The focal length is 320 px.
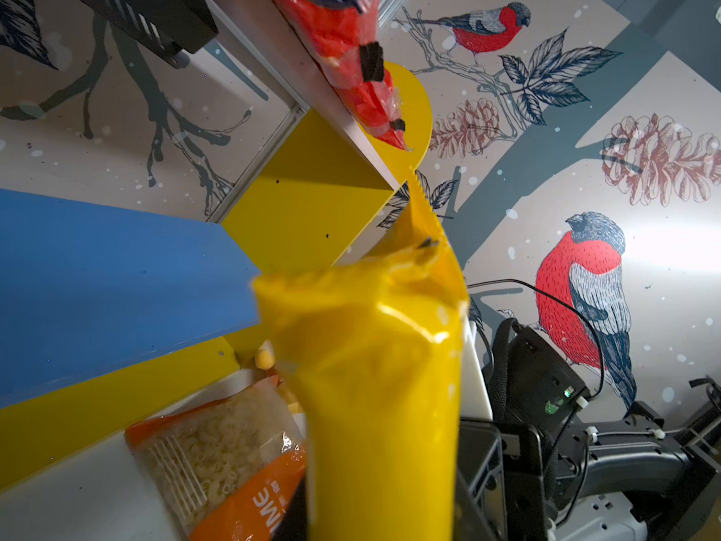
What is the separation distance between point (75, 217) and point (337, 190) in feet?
1.062

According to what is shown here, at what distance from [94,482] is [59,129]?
1.430 feet

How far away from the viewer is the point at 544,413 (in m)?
0.236

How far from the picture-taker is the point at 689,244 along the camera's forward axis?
1.881 feet

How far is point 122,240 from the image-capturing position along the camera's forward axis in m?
0.384

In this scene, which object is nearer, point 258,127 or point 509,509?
point 509,509

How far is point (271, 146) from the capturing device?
0.780 metres

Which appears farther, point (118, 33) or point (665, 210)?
point (665, 210)

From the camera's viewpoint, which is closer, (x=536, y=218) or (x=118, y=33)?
(x=118, y=33)

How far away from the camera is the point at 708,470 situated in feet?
1.019

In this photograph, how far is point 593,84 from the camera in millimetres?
598

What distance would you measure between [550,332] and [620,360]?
5.41 inches

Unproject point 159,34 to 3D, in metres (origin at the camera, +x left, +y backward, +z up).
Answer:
(0.204, -0.334, 0.225)

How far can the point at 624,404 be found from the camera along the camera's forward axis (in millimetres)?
621

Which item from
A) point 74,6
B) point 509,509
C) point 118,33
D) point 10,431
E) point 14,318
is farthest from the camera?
point 118,33

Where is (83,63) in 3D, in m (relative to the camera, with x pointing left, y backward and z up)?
(0.365, -0.441, 0.256)

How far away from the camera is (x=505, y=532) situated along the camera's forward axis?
0.061 m

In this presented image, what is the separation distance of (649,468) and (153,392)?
0.565 metres

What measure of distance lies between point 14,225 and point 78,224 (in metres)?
0.054

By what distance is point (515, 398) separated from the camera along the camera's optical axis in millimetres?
241

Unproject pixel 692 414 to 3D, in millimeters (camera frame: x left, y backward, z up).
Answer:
(-639, -591, -258)

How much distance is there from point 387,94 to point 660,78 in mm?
724

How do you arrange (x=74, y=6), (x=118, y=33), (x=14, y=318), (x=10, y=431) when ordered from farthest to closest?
1. (x=118, y=33)
2. (x=74, y=6)
3. (x=10, y=431)
4. (x=14, y=318)
